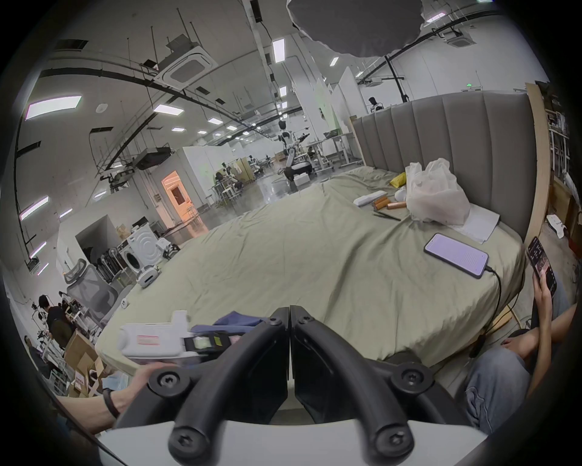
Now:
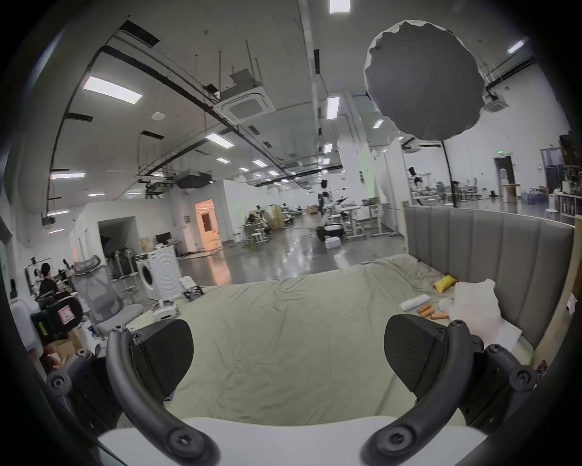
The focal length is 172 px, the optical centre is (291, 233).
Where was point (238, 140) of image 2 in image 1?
[187, 104]
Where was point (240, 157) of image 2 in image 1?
[194, 121]
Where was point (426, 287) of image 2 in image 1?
[382, 186]
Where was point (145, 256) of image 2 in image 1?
[125, 242]
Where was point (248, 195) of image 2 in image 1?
[211, 156]
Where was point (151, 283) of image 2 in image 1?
[138, 266]
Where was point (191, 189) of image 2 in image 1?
[153, 167]
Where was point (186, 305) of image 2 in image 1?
[166, 263]
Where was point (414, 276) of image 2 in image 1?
[370, 179]
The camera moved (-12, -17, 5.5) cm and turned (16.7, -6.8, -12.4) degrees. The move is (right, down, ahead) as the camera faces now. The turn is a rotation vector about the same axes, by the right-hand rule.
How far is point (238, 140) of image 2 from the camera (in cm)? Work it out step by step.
Same point in image 1: (187, 104)
Lens distortion: too large to triangulate
Estimated depth ~ 650.5 cm
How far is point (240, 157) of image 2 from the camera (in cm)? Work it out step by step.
Same point in image 1: (194, 121)
Lens distortion: too large to triangulate
Estimated depth ~ 757.9 cm
